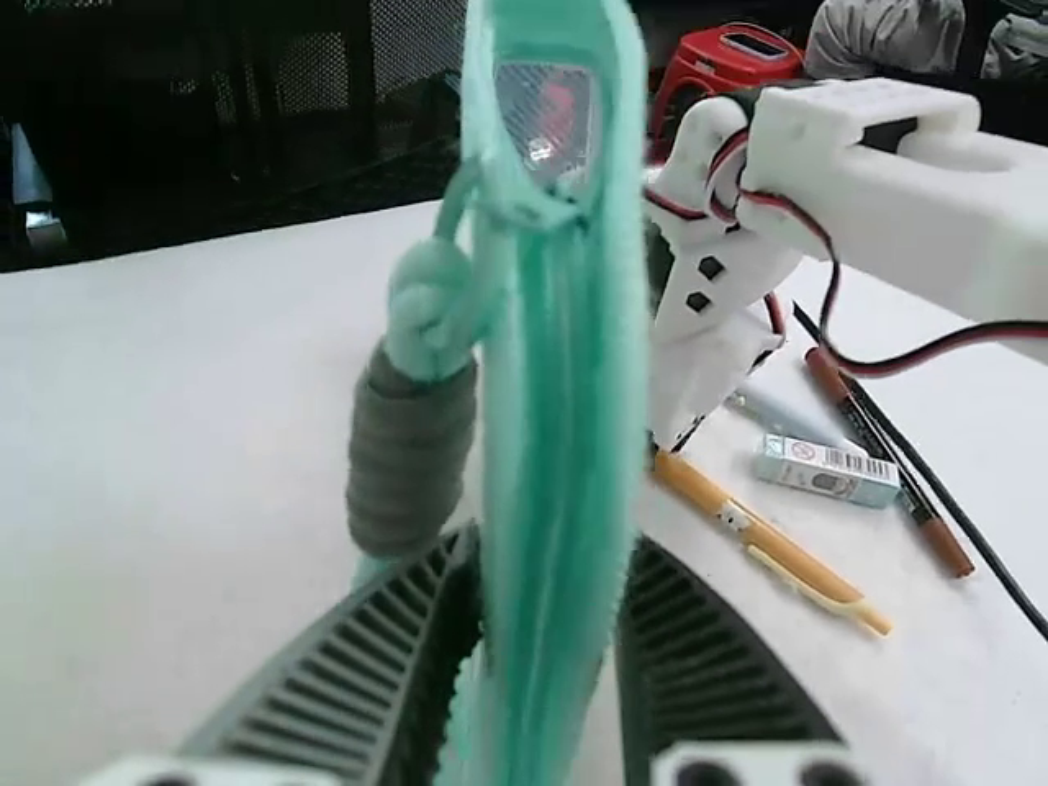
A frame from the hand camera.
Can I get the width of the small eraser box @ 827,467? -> approximately 2.3 centimeters
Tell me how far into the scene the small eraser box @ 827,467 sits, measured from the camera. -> approximately 33.3 centimeters
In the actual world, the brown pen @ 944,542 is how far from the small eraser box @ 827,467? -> approximately 5.5 centimeters
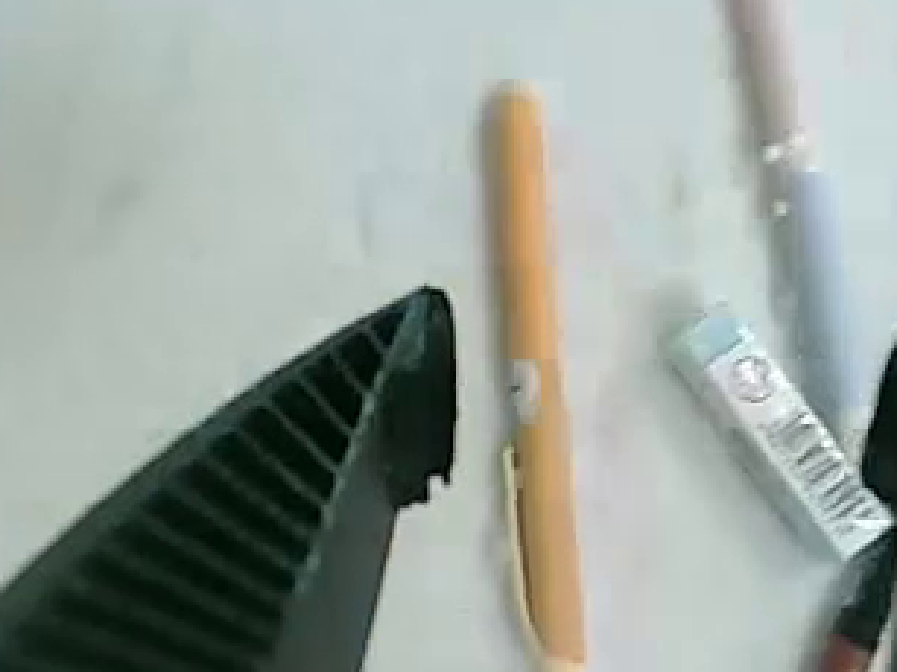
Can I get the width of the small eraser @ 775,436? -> approximately 2.0 centimeters
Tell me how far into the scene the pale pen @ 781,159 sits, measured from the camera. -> approximately 33.5 centimeters
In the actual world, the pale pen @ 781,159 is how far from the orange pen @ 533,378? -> approximately 8.7 centimeters
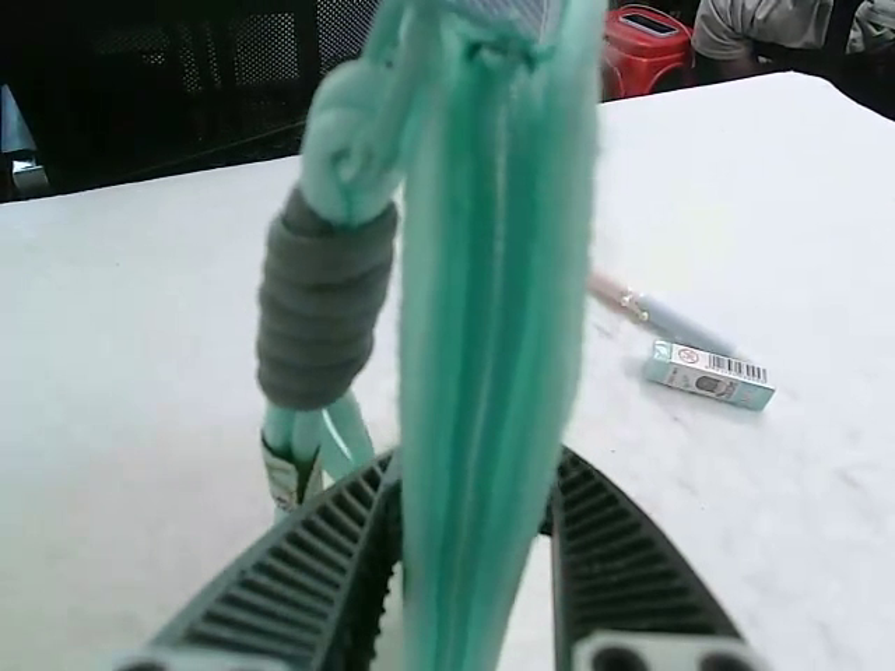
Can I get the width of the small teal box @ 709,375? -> approximately 2.2 centimeters
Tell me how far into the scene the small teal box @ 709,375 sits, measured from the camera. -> approximately 31.5 centimeters
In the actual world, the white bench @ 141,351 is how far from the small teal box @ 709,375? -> approximately 28.3 centimeters
